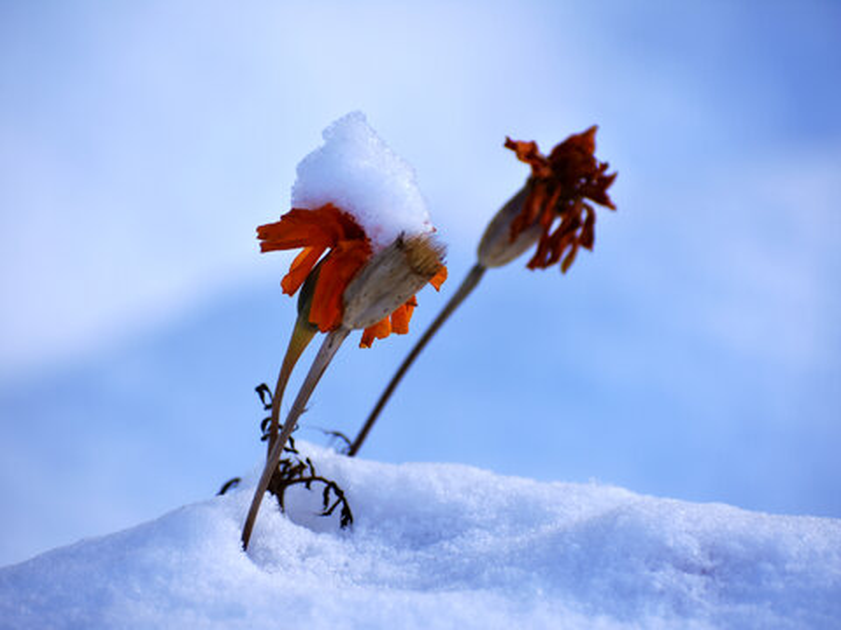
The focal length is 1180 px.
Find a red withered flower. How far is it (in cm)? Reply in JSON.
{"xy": [333, 265], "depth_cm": 22.2}
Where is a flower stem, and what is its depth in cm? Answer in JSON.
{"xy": [291, 422], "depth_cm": 22.1}
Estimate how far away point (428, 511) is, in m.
0.264
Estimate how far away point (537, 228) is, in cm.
20.1
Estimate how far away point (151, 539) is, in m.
0.224
